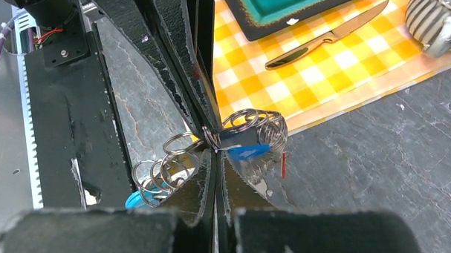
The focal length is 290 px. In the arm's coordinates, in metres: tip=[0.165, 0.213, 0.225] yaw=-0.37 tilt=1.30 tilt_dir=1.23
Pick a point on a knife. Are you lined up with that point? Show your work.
Knife: pixel (353, 24)
Spot straight below the gripper: (236, 210)
Error right in the picture ≈ 0.178 m
Error up in the picture ≈ 0.252 m
Picture right, in the arm's axes = (cos(yaw), sin(yaw)) = (cos(-0.37), sin(-0.37)) = (0.932, -0.362)
Picture up, in the arm's axes = (-sin(yaw), cos(yaw)) = (0.362, 0.932)
Move = error right · picture right + error up · picture up = 0.178 · (0.932, -0.362) + 0.252 · (0.362, 0.932) = (0.257, 0.170) m
Goal = tip + move = (0.165, 0.213) + (0.257, 0.170) = (0.422, 0.383) m
Distance to move = √(0.257² + 0.170²) = 0.308 m
Lined up (within 0.02 m)? 0.308 ≥ 0.02, so no
